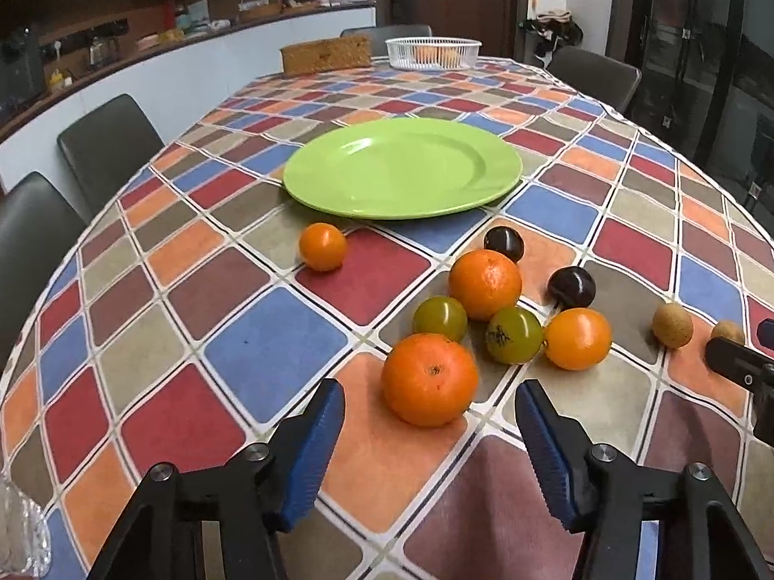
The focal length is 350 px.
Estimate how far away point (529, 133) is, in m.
0.412
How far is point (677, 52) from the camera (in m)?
1.031
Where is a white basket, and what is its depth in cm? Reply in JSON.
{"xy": [409, 53], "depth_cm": 73.7}
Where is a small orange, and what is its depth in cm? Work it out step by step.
Position in the image: (485, 281)
Edge pixels: (462, 255), (506, 307)
Span in pixels = √((506 - 462)² + (307 - 255)²) = 68 px
Actual span ≈ 3.6 cm
Depth = focal length × actual span / span in pixels = 350 × 3.6 / 68 = 18.5 cm
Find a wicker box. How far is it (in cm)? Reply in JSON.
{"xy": [349, 51], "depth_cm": 77.0}
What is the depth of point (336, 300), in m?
0.203
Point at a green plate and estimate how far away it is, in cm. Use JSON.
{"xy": [387, 168], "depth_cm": 31.4}
